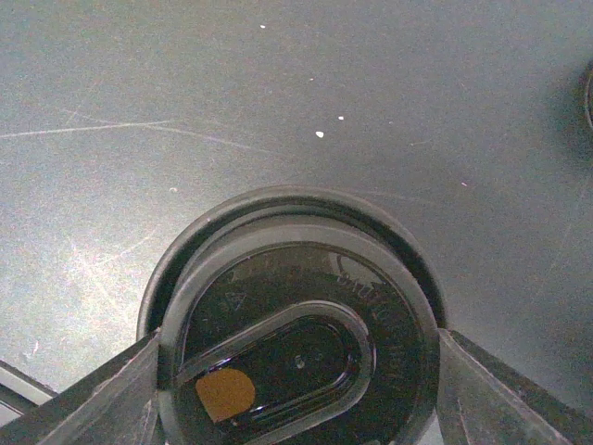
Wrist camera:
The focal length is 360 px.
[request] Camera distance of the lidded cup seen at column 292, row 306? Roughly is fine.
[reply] The lidded cup seen at column 292, row 306 lies at roughly 0.09 meters from the camera.
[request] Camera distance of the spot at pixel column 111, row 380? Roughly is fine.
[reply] The spot at pixel column 111, row 380 lies at roughly 0.07 meters from the camera.
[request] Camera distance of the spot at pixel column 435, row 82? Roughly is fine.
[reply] The spot at pixel column 435, row 82 lies at roughly 0.24 meters from the camera.
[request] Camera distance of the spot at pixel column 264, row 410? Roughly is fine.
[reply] The spot at pixel column 264, row 410 lies at roughly 0.09 meters from the camera.
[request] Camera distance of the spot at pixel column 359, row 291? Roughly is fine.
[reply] The spot at pixel column 359, row 291 lies at roughly 0.09 meters from the camera.
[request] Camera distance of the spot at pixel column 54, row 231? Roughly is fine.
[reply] The spot at pixel column 54, row 231 lies at roughly 0.23 meters from the camera.
